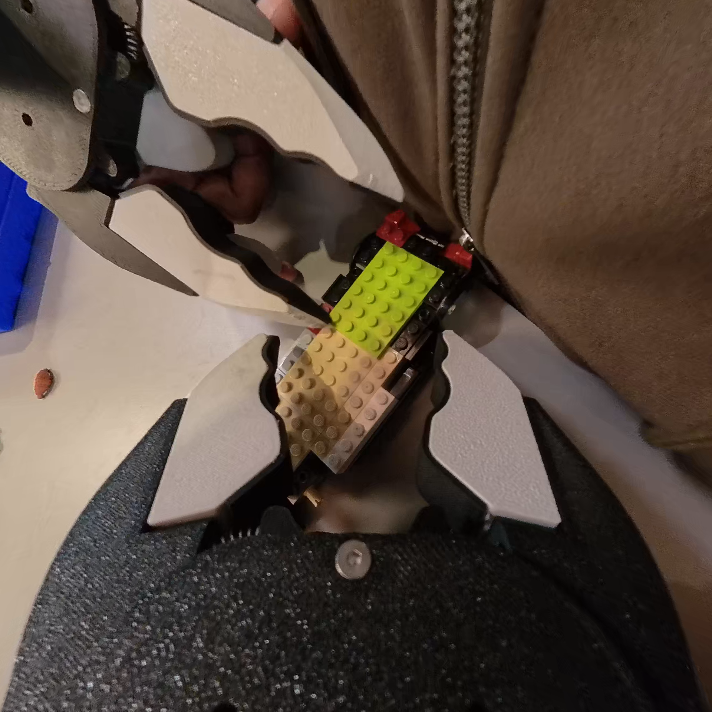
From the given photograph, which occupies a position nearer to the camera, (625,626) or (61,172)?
(625,626)

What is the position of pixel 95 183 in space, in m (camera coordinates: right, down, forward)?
(-0.099, -0.066, 0.114)

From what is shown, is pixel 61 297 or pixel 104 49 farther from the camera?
pixel 61 297

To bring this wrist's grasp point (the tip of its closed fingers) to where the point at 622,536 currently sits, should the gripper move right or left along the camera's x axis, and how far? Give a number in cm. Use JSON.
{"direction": "right", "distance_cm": 5.1}

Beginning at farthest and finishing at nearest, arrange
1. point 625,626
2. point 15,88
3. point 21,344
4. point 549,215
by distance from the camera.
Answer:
point 21,344, point 15,88, point 549,215, point 625,626

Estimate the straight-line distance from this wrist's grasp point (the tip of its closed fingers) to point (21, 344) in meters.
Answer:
0.27

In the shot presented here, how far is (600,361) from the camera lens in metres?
0.10

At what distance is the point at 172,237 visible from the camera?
115mm

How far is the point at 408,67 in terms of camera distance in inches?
3.22

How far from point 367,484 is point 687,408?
112 mm

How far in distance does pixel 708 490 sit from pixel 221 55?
21.7 cm

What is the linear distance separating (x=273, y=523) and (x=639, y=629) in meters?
0.06

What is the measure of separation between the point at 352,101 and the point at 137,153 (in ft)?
0.29

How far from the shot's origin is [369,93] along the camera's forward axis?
9.5cm

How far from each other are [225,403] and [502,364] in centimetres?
11.7

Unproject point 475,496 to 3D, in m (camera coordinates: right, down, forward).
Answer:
(0.025, 0.030, 0.063)

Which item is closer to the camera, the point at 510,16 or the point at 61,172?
the point at 510,16

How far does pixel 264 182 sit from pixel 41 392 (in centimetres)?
21.3

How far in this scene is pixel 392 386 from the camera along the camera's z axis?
0.13m

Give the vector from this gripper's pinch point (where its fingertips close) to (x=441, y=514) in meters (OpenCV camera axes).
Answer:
(0.018, 0.042, -0.084)

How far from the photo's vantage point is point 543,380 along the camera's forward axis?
0.13 meters

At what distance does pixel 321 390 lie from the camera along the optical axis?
13.4cm

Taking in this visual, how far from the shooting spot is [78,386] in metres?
0.20

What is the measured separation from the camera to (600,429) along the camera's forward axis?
4.76 inches

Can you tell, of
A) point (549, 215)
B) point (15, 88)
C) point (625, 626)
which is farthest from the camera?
point (15, 88)

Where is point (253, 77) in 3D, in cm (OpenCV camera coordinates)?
(-3.1, -8.4, 9.0)

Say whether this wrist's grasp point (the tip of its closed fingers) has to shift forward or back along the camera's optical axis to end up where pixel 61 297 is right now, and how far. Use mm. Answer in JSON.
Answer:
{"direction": "forward", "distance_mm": 89}
